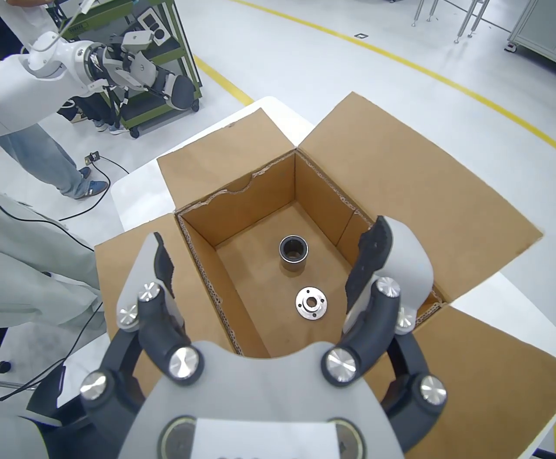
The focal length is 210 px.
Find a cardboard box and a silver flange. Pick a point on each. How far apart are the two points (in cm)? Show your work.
Cardboard box: pixel (242, 188), depth ~ 36.1 cm
Silver flange: pixel (311, 303), depth ~ 37.9 cm
Offset across the image ~ 24.2 cm
Depth offset = 37.9 - 36.1 = 1.8 cm
Total distance = sqrt(offset across the image**2 + depth offset**2) = sqrt(24.2**2 + 1.8**2) = 24.3 cm
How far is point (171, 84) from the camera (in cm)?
34.7
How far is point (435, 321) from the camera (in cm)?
20.9
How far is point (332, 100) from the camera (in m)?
1.643
